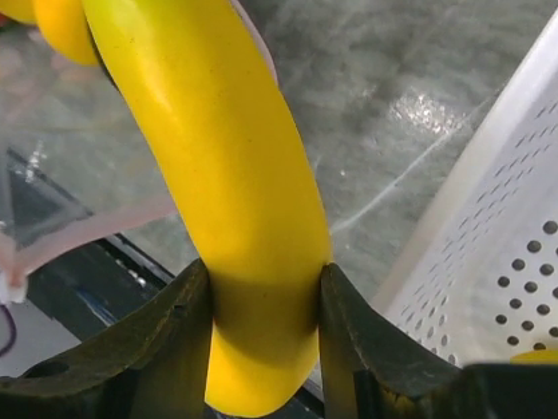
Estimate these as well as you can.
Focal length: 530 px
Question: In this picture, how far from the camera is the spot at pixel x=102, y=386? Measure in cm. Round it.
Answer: Measured from the camera, the spot at pixel x=102, y=386 is 6 cm away.

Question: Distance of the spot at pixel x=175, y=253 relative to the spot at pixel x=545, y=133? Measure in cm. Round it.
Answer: The distance separating the spot at pixel x=545, y=133 and the spot at pixel x=175, y=253 is roughly 27 cm.

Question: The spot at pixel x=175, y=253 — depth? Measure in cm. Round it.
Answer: The depth of the spot at pixel x=175, y=253 is 39 cm.

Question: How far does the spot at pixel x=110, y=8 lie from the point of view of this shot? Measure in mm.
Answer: From the lens, the spot at pixel x=110, y=8 is about 111 mm away.

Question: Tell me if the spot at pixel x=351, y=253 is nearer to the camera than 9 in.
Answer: No

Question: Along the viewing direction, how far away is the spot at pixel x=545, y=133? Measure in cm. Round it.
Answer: In camera coordinates, the spot at pixel x=545, y=133 has a depth of 18 cm.

